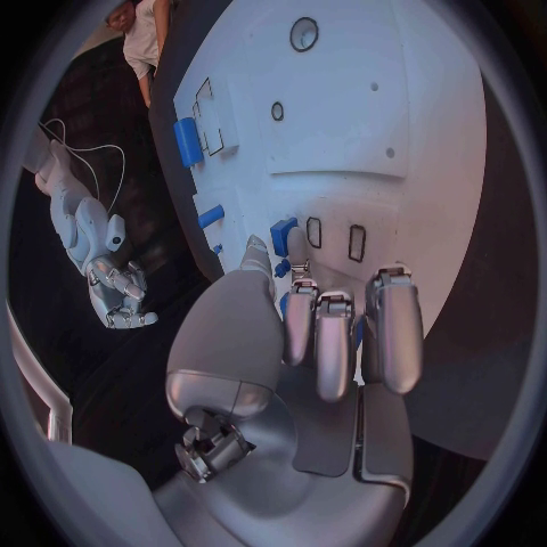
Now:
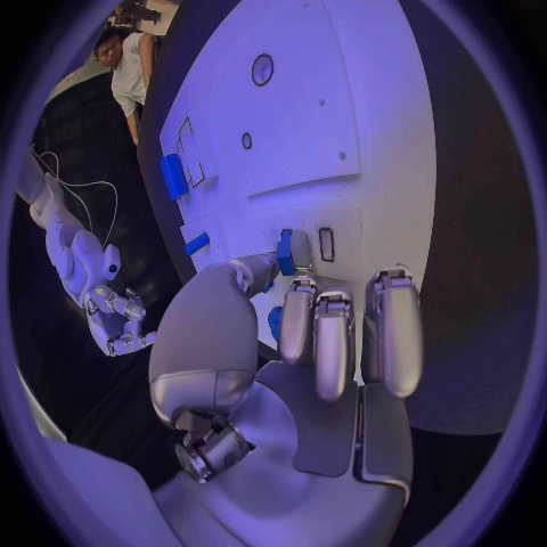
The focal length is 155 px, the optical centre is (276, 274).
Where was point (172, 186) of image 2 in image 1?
[186, 152]
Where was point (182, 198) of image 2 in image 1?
[196, 166]
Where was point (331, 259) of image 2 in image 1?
[359, 259]
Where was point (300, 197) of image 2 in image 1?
[333, 185]
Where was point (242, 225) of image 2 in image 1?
[262, 202]
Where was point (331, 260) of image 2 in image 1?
[358, 260]
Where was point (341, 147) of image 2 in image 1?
[389, 143]
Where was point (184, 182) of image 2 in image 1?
[199, 149]
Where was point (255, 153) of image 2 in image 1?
[287, 126]
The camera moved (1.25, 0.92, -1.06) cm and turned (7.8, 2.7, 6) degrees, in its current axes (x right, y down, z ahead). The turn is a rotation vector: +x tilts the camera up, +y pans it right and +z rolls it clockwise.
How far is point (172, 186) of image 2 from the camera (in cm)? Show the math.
Match in image 1: (186, 152)
Lens distortion: too large to triangulate
Depth by eye ~ 20.6 cm
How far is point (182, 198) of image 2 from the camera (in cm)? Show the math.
Match in image 1: (196, 166)
Lens distortion: too large to triangulate
Depth by eye ~ 26.3 cm
